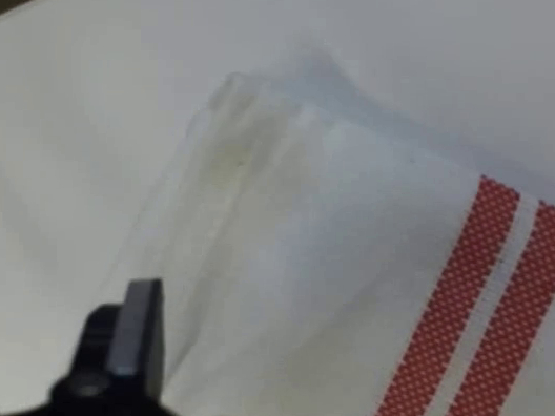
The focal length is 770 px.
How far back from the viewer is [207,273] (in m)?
0.216

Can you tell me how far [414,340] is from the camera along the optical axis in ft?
0.681

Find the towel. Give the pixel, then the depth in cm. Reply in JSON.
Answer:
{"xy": [331, 199], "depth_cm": 21.2}

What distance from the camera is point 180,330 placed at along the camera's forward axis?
0.217m

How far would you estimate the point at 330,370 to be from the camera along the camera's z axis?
21.0cm

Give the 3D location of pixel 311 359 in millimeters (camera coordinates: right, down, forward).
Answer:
(9, 42, 211)

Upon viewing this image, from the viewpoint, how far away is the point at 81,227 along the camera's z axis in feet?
0.732

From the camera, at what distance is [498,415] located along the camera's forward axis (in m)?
0.204

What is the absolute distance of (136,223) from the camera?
8.68 inches

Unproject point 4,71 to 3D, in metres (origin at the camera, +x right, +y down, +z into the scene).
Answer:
(-0.083, -0.041, 0.229)

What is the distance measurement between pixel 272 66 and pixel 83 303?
0.087 metres

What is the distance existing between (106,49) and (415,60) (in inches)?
3.48

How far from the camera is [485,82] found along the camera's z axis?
0.207 metres

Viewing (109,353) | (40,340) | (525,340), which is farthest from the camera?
(40,340)

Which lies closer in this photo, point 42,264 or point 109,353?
point 109,353

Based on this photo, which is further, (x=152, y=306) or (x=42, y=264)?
(x=42, y=264)

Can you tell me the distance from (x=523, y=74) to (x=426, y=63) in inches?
0.98

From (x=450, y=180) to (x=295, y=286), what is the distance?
1.97 inches
